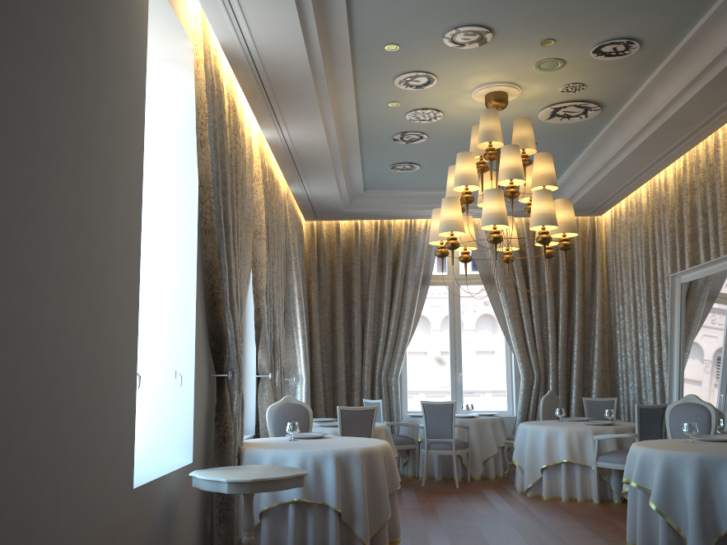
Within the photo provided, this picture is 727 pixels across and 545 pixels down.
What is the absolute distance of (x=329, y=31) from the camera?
19.9 feet

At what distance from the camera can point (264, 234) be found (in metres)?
8.15

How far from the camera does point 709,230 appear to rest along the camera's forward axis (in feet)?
27.7

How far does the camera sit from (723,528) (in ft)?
17.8

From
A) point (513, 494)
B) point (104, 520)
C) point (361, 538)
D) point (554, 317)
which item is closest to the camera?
point (104, 520)

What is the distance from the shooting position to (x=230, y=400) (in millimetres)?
6197

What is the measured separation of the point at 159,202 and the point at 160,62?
120 centimetres

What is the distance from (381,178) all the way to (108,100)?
700 centimetres

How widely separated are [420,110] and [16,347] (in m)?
5.86

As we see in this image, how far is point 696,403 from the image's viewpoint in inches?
283

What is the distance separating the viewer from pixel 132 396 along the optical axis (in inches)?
169

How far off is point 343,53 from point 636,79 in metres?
2.99

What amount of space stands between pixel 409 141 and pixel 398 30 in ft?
9.45

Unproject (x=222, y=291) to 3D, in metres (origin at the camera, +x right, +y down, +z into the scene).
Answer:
(-1.18, 0.16, 6.07)

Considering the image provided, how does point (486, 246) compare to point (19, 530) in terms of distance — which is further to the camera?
point (486, 246)

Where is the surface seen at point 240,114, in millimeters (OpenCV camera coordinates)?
(-1242, -1592, 7325)

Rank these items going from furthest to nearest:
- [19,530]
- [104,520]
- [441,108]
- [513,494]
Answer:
[513,494] > [441,108] > [104,520] > [19,530]

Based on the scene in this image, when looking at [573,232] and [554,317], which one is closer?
[573,232]

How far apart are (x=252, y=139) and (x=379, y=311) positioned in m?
4.82

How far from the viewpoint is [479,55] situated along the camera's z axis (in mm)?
6717

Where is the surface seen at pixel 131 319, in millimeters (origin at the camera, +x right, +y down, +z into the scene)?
(-1372, 280, 4277)

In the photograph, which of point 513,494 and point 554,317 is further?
point 554,317

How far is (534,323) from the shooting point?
1200 cm
